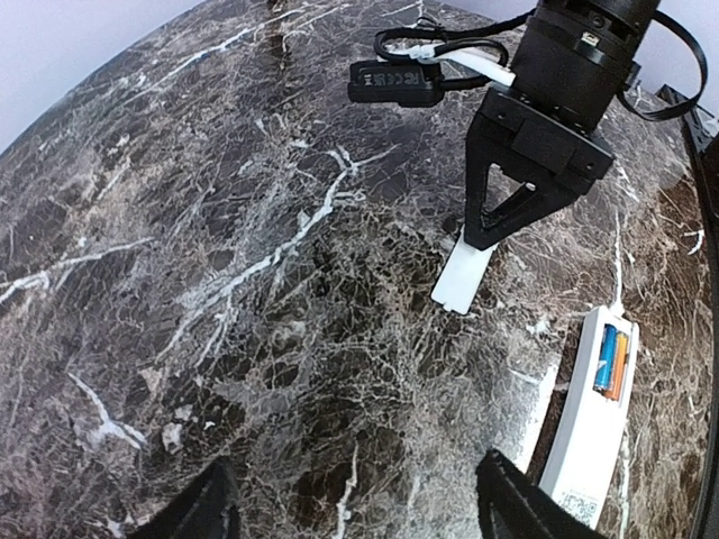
Q1. Find the depth of the spot at pixel (35, 364). A rough figure will do.
A1. The range from the camera to the spot at pixel (35, 364) is 189 millimeters.

Q2. Which has the larger distance to the camera, the spot at pixel (155, 186) or the spot at pixel (303, 319)?
A2. Checking the spot at pixel (155, 186) against the spot at pixel (303, 319), the farther from the camera turns out to be the spot at pixel (155, 186).

Q3. How far from the camera would you say the spot at pixel (576, 168) is? A rough figure will do.
A3. From the lens, the spot at pixel (576, 168) is about 148 millimeters away.

Q4. What is the distance between the spot at pixel (69, 98) and the spot at pixel (303, 319), measured point to point? A rough figure will do.
A4. The segment joining the spot at pixel (69, 98) and the spot at pixel (303, 319) has a length of 396 millimeters.

Q5. Tell me the distance between the camera and the spot at pixel (398, 491). A rough figure will do.
A5. The camera is separated from the spot at pixel (398, 491) by 171 millimeters.

